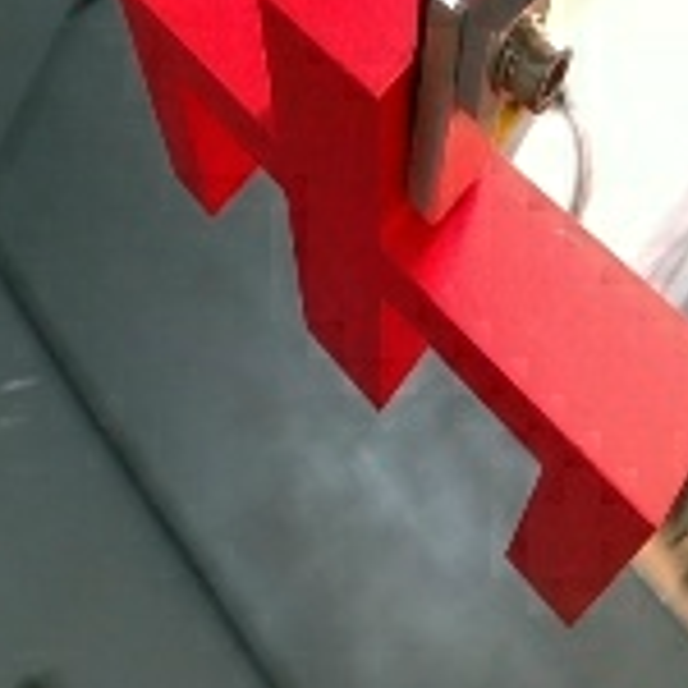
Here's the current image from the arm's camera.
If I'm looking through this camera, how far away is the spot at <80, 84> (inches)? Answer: The spot at <80, 84> sits about 22.4 in away.
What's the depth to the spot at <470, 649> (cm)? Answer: Around 45.2 cm.
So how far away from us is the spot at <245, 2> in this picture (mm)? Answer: About 171 mm.
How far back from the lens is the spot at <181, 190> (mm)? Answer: 543 mm.
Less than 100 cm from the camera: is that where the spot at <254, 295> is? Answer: Yes
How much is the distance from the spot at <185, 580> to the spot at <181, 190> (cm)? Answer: Approximately 22.1 cm.
